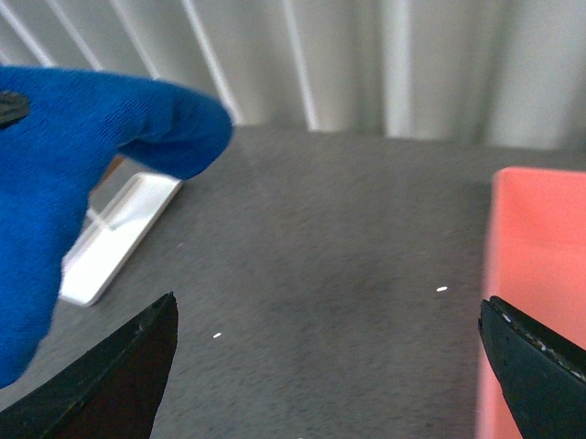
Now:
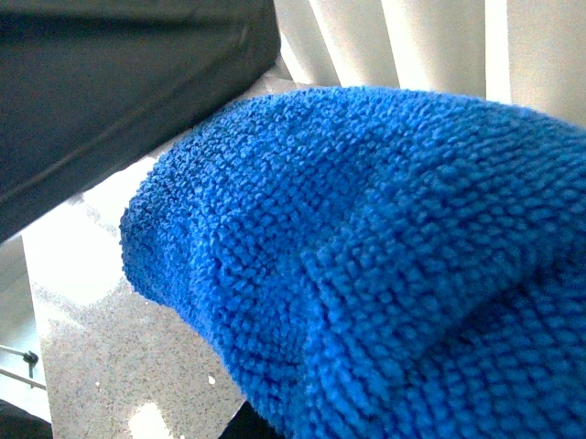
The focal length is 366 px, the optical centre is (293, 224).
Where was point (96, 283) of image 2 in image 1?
out of view
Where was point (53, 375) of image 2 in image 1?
out of view
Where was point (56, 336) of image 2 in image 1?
out of view
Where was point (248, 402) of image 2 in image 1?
on the gripper
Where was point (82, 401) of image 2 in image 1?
out of view
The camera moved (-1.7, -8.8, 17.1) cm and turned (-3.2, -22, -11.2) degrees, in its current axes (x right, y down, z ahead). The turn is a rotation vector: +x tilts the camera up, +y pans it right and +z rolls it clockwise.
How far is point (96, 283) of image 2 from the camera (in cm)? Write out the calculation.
Same point in image 1: out of view, so can't triangulate
Estimated depth ≈ 62.3 cm
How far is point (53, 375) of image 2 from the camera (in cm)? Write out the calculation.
Same point in image 1: out of view, so can't triangulate
Estimated depth ≈ 51.5 cm
